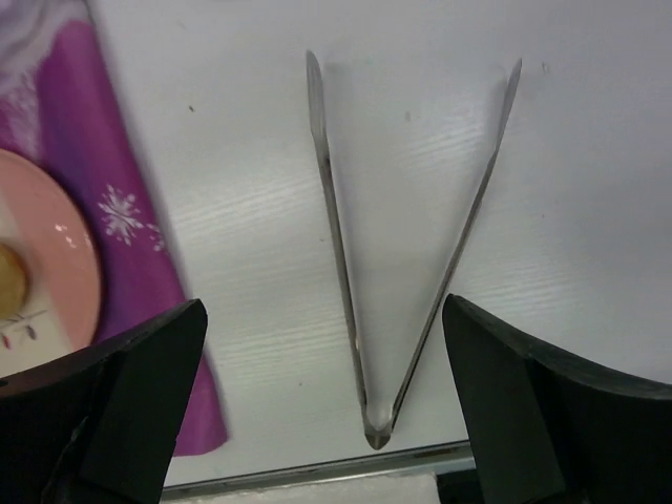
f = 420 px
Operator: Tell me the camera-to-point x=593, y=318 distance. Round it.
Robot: ~28 cm
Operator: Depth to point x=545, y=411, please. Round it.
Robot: ~8 cm
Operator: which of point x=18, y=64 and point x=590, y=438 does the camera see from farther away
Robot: point x=18, y=64
